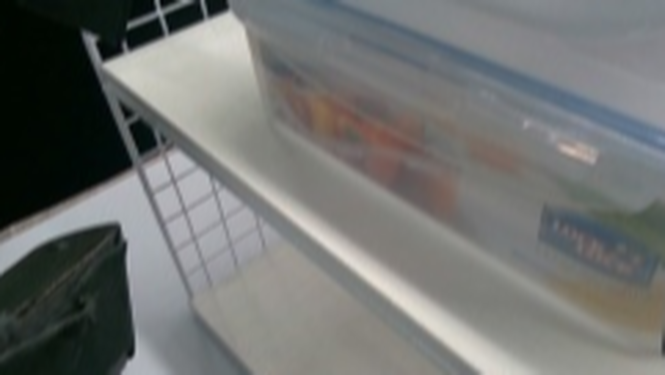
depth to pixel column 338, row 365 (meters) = 0.376
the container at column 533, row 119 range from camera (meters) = 0.134
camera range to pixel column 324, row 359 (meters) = 0.379
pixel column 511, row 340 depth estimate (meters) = 0.162
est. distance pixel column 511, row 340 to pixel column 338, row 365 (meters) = 0.230
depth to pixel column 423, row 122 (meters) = 0.169
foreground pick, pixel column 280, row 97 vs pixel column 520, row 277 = pixel column 520, row 277
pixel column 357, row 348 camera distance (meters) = 0.383
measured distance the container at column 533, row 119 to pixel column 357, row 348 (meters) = 0.277
